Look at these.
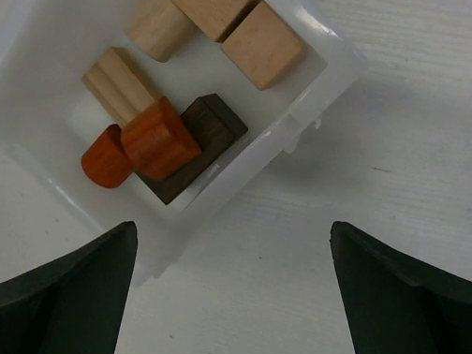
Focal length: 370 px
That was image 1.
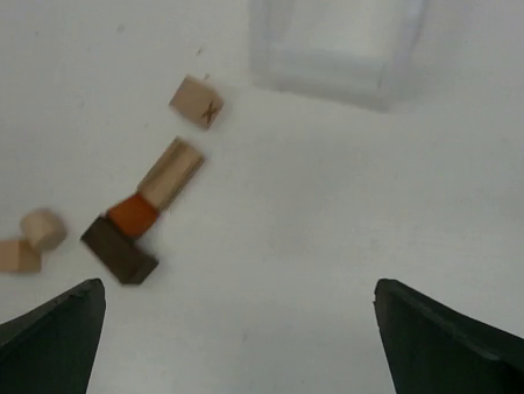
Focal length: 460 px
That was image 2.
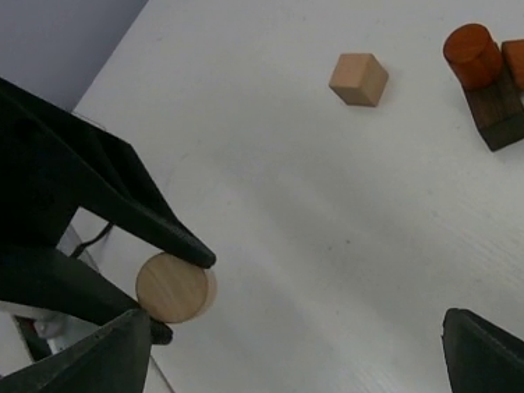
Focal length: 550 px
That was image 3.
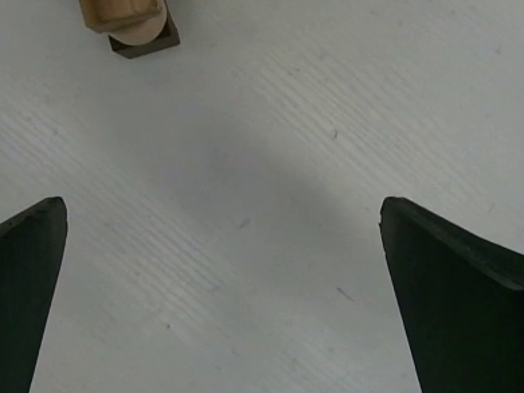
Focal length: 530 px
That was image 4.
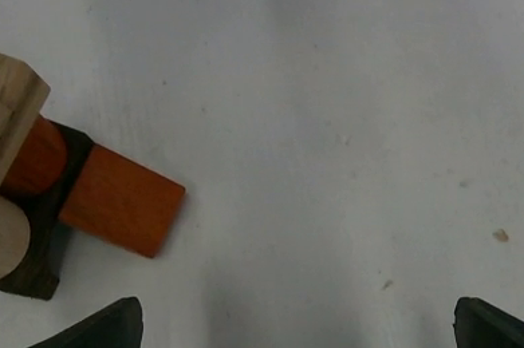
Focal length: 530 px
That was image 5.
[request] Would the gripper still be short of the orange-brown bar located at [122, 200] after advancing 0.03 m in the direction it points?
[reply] Yep.
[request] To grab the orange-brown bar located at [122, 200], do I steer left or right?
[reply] Left.
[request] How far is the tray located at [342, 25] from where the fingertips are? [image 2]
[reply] 0.300 m.
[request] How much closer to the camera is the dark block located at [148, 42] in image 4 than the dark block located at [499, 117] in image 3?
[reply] 0.080 m.
